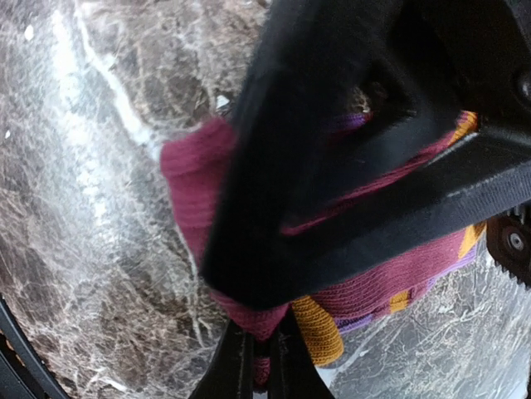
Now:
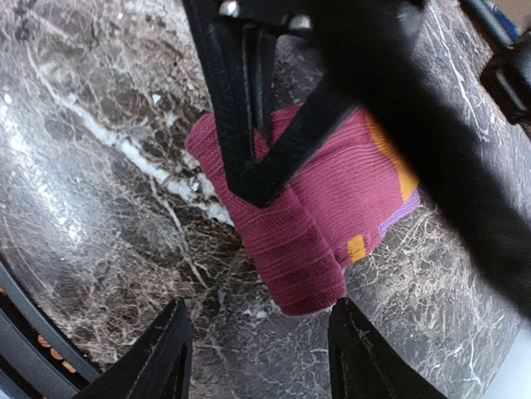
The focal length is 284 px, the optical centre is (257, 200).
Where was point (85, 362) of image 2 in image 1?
[40, 368]
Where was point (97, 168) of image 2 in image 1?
[113, 168]
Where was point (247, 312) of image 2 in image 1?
hidden
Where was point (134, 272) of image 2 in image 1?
[123, 306]
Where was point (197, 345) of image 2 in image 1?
[170, 393]
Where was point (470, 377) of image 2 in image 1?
out of view
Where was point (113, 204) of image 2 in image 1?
[120, 222]
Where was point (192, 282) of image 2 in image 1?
[187, 336]
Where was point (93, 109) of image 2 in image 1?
[132, 85]
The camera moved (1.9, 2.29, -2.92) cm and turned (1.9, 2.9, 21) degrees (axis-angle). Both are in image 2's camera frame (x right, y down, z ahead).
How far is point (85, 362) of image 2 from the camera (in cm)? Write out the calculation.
Same point in image 1: (40, 368)
Lens distortion: too large to triangulate
Depth ≈ 10.1 cm
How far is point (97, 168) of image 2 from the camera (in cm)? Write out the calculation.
Same point in image 1: (113, 168)
Lens distortion: too large to triangulate
Depth ≈ 10.4 cm
